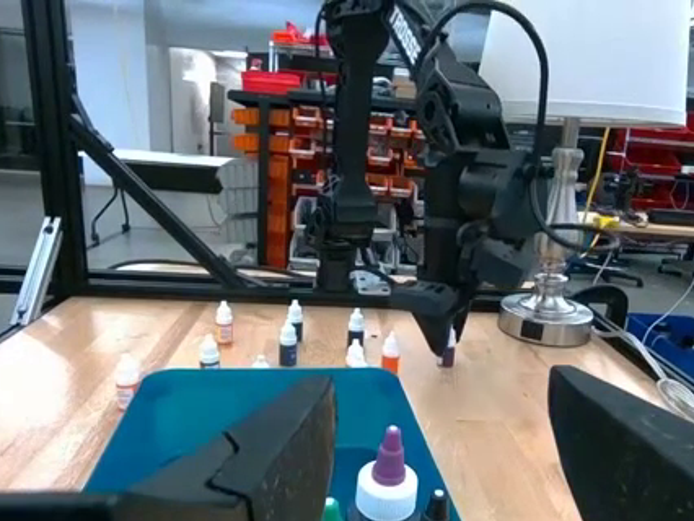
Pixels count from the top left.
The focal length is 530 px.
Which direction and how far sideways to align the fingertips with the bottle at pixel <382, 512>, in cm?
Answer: left by 1.5 centimeters
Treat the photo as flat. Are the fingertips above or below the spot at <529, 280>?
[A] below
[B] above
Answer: A
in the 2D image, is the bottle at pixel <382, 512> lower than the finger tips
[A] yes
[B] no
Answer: A
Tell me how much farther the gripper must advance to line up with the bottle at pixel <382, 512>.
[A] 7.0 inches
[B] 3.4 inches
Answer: B
